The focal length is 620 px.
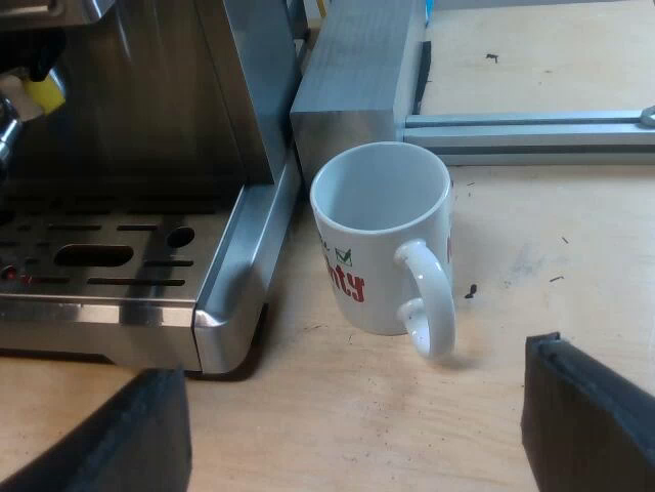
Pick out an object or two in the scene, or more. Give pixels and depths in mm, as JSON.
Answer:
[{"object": "machine", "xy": [123, 155], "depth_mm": 452}]

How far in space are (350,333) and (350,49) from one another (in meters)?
0.235

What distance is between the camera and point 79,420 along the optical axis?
0.395 m

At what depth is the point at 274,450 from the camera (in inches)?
14.18

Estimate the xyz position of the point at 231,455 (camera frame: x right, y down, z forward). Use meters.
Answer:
(-0.060, 0.114, 0.362)

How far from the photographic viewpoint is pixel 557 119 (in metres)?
0.483

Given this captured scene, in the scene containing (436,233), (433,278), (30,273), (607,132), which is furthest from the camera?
(607,132)

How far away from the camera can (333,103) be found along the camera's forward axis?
0.452 m

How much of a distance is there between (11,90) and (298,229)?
0.216 m

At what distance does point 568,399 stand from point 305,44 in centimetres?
52.3

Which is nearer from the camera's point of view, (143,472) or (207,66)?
(143,472)

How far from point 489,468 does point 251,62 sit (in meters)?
0.282

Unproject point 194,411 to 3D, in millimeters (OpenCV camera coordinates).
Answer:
(-87, 95, 386)

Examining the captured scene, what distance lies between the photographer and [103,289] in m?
0.390

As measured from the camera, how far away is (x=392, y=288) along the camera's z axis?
0.367m

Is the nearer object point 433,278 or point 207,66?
point 433,278

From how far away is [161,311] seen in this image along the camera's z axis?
373 millimetres

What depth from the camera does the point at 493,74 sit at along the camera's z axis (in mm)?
588
